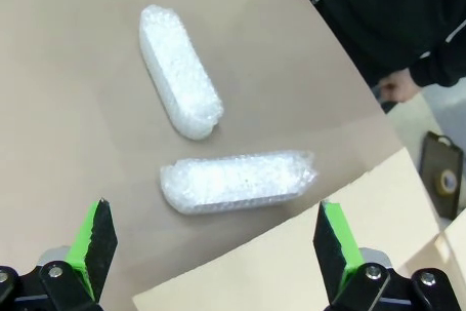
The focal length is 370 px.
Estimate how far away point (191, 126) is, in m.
0.440
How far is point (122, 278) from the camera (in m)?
0.409
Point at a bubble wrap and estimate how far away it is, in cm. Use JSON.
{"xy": [191, 100], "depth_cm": 42.9}
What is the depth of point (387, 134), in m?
0.527
